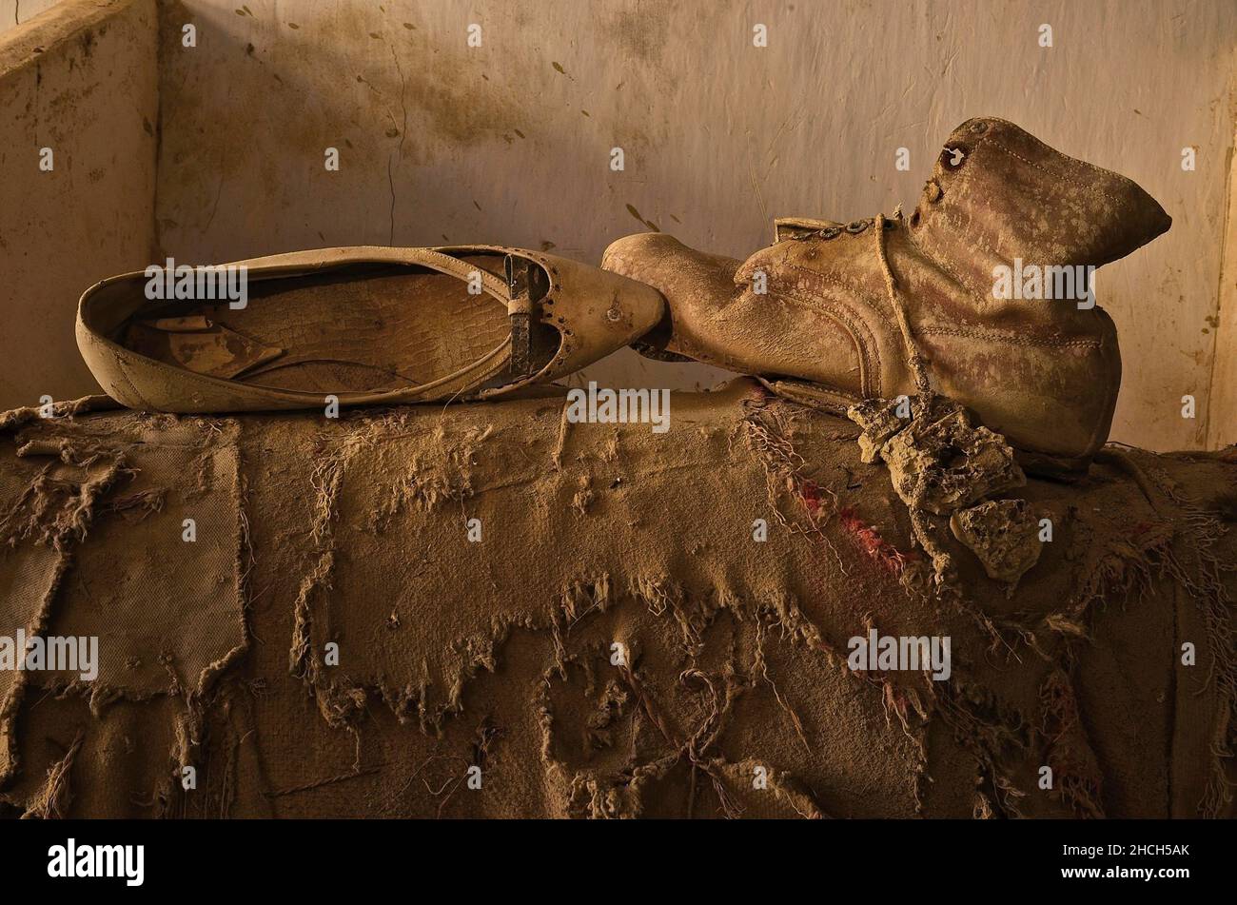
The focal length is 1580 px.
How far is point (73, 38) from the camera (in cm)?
84.2
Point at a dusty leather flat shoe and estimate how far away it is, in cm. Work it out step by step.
Pixel: (359, 330)
Endpoints: (82, 350), (660, 305)
Apparent size = sqrt((660 - 82)^2 + (350 - 305)^2) = 580 px
True size ≈ 24.8 cm
Distance from the camera = focal length * true size / apparent size = 1580 * 24.8 / 580 = 67.6 cm
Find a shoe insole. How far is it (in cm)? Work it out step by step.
Pixel: (332, 331)
Endpoints: (124, 343), (506, 321)
Apparent size = sqrt((506 - 124)^2 + (343 - 321)^2) = 383 px
True size ≈ 16.6 cm
Distance from the camera = focal length * true size / apparent size = 1580 * 16.6 / 383 = 68.5 cm
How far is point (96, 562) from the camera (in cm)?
58.6
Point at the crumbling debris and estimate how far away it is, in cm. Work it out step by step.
Pixel: (935, 463)
Endpoints: (886, 400), (1019, 573)
Apparent size = sqrt((1019 - 886)^2 + (573 - 400)^2) = 218 px
True size ≈ 8.4 cm
Distance from the camera = focal length * true size / apparent size = 1580 * 8.4 / 218 = 60.9 cm
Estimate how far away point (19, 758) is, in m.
0.557
